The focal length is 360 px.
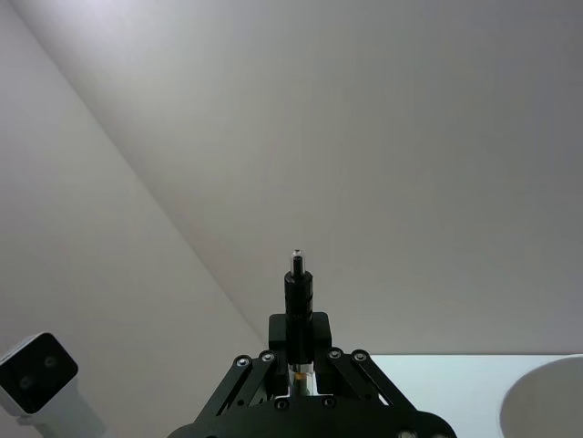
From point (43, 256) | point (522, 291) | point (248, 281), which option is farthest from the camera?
point (248, 281)

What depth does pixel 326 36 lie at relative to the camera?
0.362 metres

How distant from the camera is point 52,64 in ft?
2.442

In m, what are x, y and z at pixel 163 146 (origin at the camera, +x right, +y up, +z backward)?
(-0.245, 0.142, -0.698)

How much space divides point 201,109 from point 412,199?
0.346m

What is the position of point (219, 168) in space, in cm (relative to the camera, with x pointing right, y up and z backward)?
(-12.1, 8.8, -61.8)

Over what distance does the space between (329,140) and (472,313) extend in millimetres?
280

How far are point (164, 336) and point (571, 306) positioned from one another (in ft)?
2.274

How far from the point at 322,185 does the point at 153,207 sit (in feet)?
1.554

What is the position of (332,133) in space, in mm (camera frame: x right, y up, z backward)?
(52, 102, -428)

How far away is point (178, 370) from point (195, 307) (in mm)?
132

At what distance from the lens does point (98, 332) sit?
0.678m

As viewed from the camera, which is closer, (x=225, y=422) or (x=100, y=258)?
(x=225, y=422)

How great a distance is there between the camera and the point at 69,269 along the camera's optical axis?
2.211 feet

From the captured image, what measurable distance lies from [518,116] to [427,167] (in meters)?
0.097

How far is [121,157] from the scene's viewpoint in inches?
31.17

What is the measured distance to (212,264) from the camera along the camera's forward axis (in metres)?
0.877

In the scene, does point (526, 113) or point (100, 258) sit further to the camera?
point (100, 258)

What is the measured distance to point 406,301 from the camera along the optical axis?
513 millimetres

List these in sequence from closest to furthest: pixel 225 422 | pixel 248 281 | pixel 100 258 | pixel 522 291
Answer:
pixel 225 422, pixel 522 291, pixel 100 258, pixel 248 281

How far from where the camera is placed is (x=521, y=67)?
275mm

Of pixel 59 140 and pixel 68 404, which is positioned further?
pixel 59 140

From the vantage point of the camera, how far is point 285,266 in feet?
2.156
